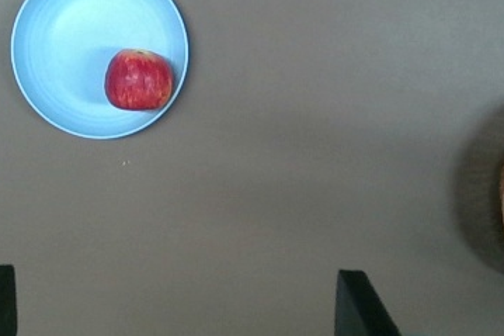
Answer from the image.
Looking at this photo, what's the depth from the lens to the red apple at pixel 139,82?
57.4 centimetres.
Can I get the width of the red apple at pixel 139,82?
7.2 centimetres.
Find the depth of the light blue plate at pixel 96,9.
62.3 centimetres.
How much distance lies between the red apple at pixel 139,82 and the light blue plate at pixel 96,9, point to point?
11.3 centimetres.
